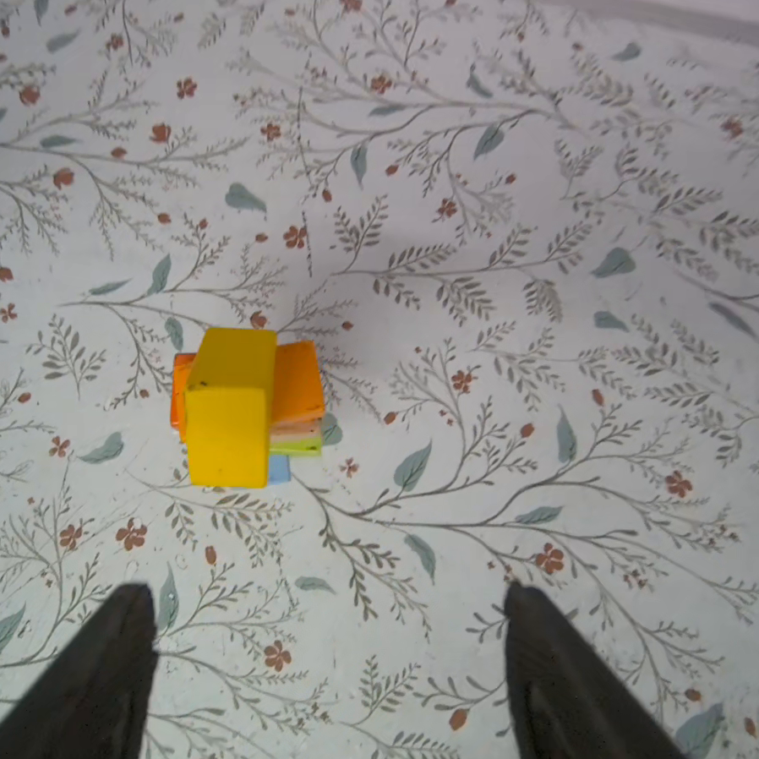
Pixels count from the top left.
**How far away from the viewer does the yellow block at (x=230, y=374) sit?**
8.0 inches

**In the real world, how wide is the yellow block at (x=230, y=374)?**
1.2 inches

